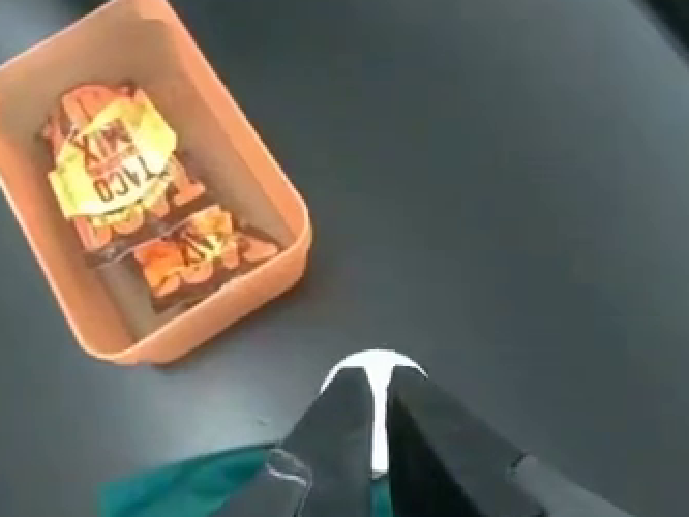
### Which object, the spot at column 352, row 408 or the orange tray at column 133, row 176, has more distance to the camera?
orange tray at column 133, row 176

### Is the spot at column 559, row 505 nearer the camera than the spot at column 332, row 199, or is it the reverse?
spot at column 559, row 505

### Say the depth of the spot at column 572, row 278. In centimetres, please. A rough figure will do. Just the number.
38

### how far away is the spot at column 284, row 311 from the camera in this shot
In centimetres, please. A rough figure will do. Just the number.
38

